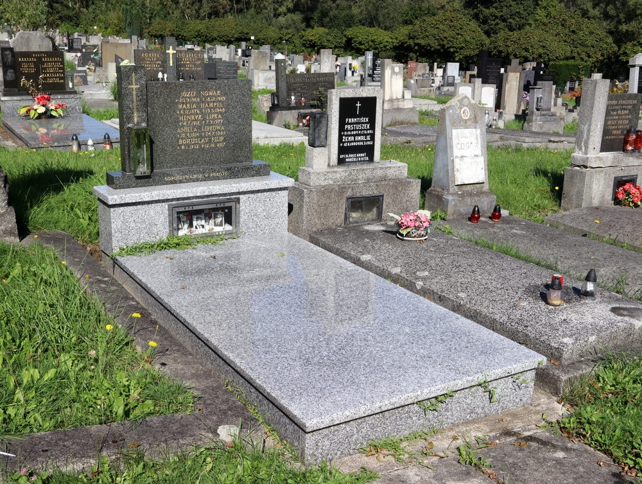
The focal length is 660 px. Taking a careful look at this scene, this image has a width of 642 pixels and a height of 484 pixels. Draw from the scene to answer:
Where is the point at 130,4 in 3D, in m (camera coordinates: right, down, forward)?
(-14.64, -18.25, 51.12)

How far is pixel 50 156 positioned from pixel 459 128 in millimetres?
5298

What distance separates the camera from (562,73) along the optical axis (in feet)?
99.8

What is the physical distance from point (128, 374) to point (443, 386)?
5.98 ft

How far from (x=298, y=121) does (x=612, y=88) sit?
1021 cm

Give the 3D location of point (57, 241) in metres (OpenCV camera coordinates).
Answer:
(-2.50, -0.01, 6.31)

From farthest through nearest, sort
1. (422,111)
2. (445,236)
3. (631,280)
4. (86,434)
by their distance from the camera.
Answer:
(422,111) > (445,236) > (631,280) > (86,434)

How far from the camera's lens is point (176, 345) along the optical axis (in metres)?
4.41

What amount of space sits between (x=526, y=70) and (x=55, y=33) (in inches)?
1043

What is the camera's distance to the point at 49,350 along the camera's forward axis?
13.5ft

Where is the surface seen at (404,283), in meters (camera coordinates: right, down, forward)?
(0.72, 0.36, 5.77)

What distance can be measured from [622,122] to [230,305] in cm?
663

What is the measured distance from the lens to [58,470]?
2953 millimetres

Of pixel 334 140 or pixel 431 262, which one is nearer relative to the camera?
pixel 431 262

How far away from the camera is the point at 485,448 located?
3686 millimetres

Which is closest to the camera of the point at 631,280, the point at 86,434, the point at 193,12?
the point at 86,434

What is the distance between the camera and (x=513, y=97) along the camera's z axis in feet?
63.7

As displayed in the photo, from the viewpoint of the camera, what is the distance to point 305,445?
3410 millimetres

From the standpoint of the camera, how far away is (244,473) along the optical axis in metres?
3.17

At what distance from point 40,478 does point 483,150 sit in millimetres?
6558

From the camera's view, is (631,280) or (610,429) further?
(631,280)

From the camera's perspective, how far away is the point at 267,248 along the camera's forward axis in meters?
6.30

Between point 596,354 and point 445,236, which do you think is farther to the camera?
point 445,236
